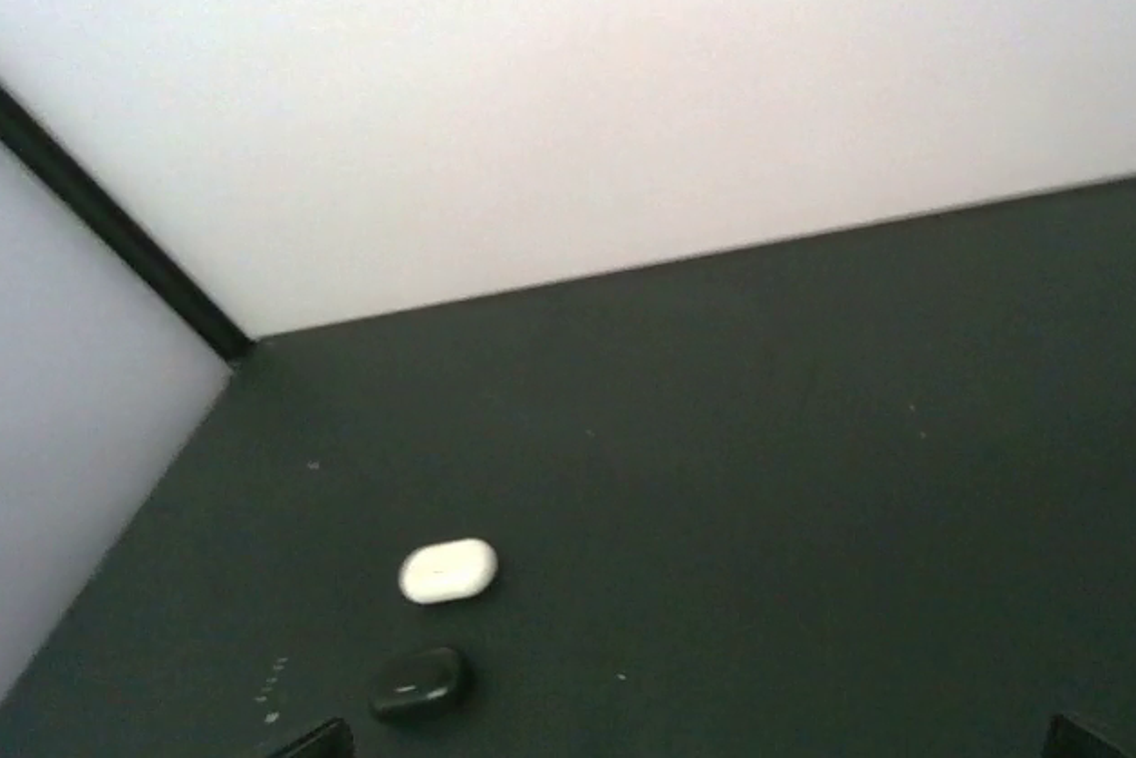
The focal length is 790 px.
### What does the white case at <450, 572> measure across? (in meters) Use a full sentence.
The breadth of the white case at <450, 572> is about 0.038 m.

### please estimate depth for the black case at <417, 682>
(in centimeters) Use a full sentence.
The black case at <417, 682> lies at roughly 47.5 cm from the camera.

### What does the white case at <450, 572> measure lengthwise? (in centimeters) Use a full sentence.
The length of the white case at <450, 572> is about 6.9 cm.

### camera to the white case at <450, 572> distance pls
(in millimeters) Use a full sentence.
Looking through the camera, the white case at <450, 572> is about 519 mm away.

